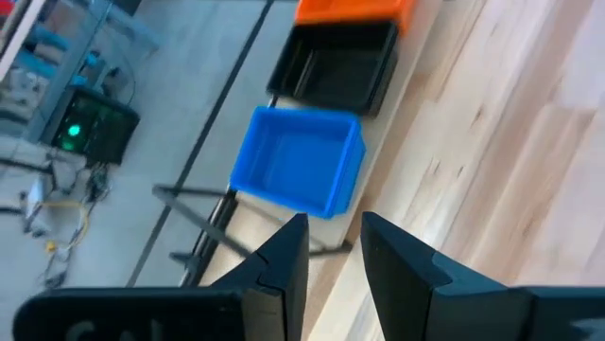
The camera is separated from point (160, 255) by 78.8 inches.
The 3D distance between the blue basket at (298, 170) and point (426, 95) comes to 8.2 inches.
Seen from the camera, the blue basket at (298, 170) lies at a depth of 16.9 inches.
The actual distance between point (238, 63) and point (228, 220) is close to 71.2 inches.
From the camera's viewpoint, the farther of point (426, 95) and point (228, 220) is point (228, 220).
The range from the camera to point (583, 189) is 12.1 inches.
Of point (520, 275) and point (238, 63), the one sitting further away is point (238, 63).
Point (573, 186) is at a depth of 12.3 inches.
